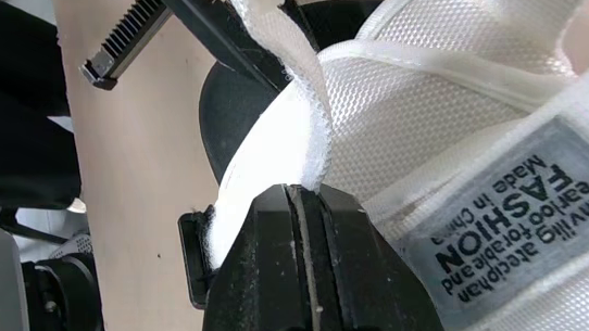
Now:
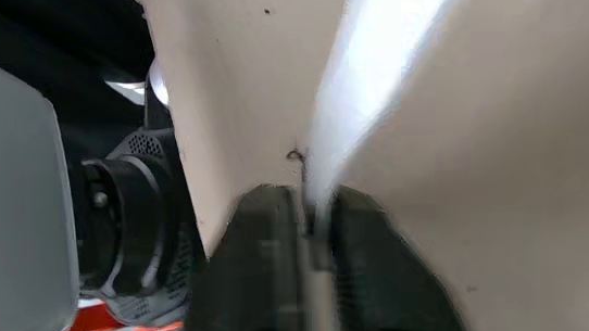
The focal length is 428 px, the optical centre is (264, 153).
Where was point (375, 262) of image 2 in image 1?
on the gripper
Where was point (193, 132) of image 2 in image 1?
[114, 313]
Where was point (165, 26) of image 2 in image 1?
[99, 230]
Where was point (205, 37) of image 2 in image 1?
[124, 249]
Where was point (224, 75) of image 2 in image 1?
[134, 281]
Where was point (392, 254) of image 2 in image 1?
on the gripper
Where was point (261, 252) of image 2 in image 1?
on the gripper
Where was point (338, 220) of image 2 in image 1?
on the gripper
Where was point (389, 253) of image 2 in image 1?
on the gripper
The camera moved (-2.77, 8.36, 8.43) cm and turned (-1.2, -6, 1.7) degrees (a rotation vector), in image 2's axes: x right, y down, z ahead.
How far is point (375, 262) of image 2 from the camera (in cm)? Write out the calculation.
Match in image 1: it moves with the camera, so can't triangulate
Depth: about 6.6 cm
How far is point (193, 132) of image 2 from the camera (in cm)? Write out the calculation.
Match in image 1: (114, 313)
Lens distortion: small
Corrected for the turn = (114, 313) rotated by (1.2, 6, -1.7) degrees = (168, 302)
Disparity in y = 302 - 132 = 170 px
Pixels from centre = 302 - 153 = 149 px
Depth = (focal length * move down - pixels from centre * move ahead) / disparity = (428 * 8.36 - 149 * 8.43) / 170 = (3578.08 - 1256.07) / 170 = 2322.01 / 170 = 13.7 cm
